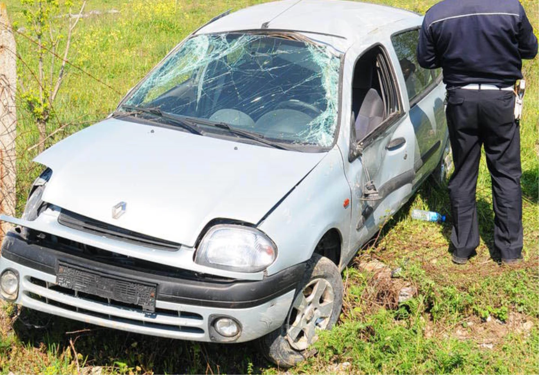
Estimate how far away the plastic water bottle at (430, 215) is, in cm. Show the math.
Endpoints: (411, 213), (445, 218)
Actual size ~ 28.5 cm
Apparent size = sqrt((445 - 411)**2 + (218 - 213)**2) = 34 px
Focal length ~ 670 px
Depth = focal length * actual size / apparent size = 670 * 28.5 / 34 = 561.6 cm
